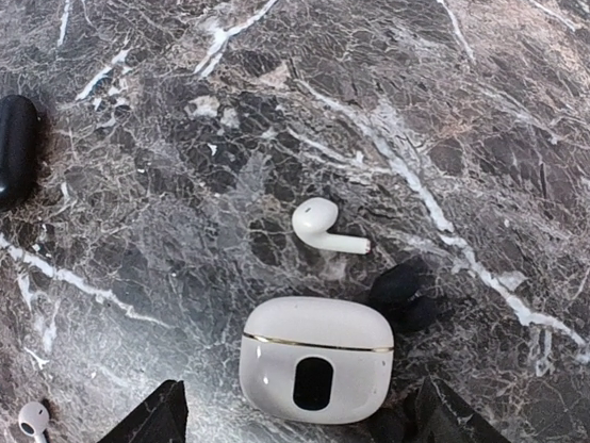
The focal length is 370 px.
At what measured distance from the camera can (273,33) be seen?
164 millimetres

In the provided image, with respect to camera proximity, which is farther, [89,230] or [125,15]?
[125,15]

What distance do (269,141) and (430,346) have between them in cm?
10.7

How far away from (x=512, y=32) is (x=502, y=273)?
13.0 cm

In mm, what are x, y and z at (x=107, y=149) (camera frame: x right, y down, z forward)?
(-92, -35, 160)

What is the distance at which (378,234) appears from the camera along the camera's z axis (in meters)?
0.14

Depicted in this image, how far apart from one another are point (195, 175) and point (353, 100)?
0.08 m

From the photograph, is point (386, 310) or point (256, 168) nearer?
point (386, 310)

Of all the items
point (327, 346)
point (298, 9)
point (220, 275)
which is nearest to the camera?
point (327, 346)

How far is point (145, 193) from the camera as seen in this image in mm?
153

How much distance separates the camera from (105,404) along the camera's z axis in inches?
5.37

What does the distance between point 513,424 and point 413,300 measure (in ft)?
0.25

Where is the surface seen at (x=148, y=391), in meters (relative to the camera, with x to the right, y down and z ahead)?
(-0.063, 0.073, 0.137)

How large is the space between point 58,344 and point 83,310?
0.03 meters

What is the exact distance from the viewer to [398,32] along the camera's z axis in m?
0.16

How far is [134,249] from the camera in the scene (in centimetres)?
14.9

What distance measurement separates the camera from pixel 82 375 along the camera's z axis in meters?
0.14

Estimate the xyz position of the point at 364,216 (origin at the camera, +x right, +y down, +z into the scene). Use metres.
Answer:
(0.028, -0.002, 0.143)

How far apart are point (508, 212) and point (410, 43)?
0.09 meters

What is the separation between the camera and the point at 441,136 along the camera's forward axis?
0.483ft

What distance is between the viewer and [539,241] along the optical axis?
0.443ft

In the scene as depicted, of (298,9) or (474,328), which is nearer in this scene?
(474,328)

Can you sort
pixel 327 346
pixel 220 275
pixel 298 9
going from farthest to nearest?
pixel 298 9 → pixel 220 275 → pixel 327 346
